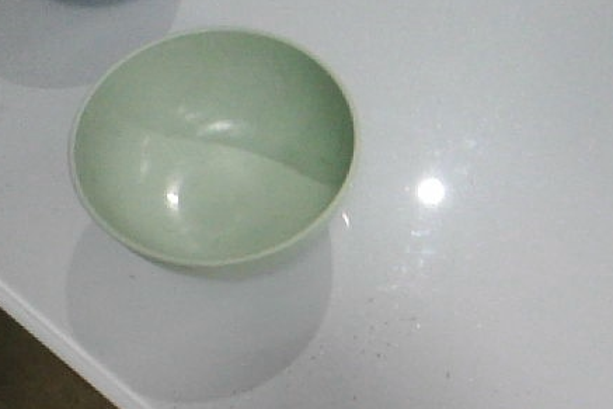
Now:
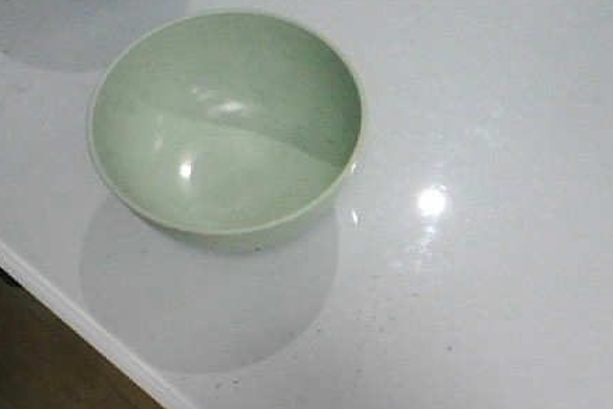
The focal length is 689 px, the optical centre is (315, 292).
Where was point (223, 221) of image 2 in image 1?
[214, 243]
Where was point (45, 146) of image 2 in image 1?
[30, 167]
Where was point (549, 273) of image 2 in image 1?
[547, 293]
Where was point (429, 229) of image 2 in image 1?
[426, 246]
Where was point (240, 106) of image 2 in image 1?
[230, 125]
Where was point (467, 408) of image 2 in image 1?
out of view
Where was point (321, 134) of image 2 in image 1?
[313, 152]
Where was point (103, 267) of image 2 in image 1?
[90, 293]
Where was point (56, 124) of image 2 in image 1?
[41, 143]
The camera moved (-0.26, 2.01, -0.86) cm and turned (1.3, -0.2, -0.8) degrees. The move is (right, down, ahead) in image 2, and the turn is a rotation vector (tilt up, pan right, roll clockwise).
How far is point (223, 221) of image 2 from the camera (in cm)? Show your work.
In image 1: (214, 243)
Lens distortion: small
With the camera's turn undone = (214, 243) rotated by (-1.3, 0.2, 0.8) degrees = (217, 257)
Parallax in y = 257 - 221 = 36 px
Pixels from centre = 257 - 292 = -35 px
Depth = (focal length * move down - pixels from centre * move ahead) / parallax = (689 * 2.01 - (-35) * (-0.86)) / 36 = (1384.89 - 30.1) / 36 = 1354.79 / 36 = 37.6 cm
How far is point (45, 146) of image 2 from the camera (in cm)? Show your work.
In image 1: (30, 167)
Lens distortion: small
With the camera's turn undone = (30, 167) rotated by (-1.3, 0.2, 0.8) degrees = (36, 179)
Parallax in y = 179 - 146 = 33 px
Pixels from centre = 179 - 292 = -113 px
Depth = (focal length * move down - pixels from centre * move ahead) / parallax = (689 * 2.01 - (-113) * (-0.86)) / 33 = (1384.89 - 97.18) / 33 = 1287.71 / 33 = 39.0 cm
